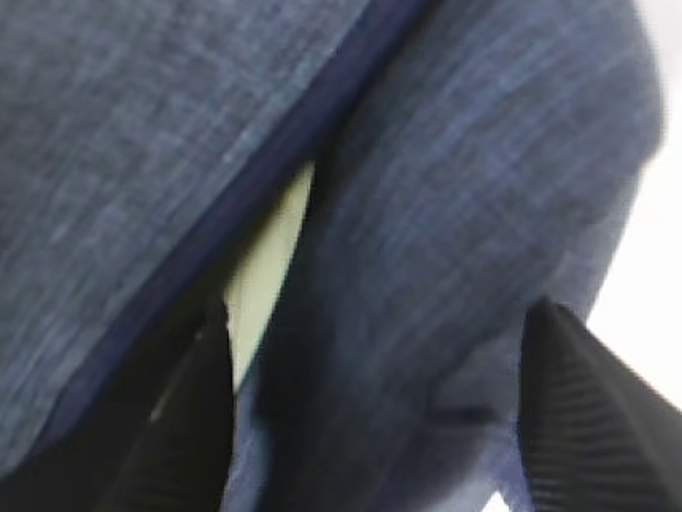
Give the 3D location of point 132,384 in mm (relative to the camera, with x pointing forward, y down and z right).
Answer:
(96, 15, -25)

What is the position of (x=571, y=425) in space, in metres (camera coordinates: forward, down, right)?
(0.097, 0.021, 0.028)

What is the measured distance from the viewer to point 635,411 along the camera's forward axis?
0.09 meters

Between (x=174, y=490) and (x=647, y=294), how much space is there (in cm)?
20.9

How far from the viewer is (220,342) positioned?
0.11m

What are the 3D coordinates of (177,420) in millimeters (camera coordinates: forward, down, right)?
(93, 19, -19)

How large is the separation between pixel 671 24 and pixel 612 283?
3.45 inches

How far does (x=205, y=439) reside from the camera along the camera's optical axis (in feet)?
0.34

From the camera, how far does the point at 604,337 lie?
268 millimetres

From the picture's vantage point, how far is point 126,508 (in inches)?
2.98

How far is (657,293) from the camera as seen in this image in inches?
10.27

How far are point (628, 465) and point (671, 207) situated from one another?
0.640 ft

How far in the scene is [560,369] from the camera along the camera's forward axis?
0.10m

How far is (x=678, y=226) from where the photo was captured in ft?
0.83

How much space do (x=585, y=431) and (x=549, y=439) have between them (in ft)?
0.05

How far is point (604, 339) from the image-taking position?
0.881 feet
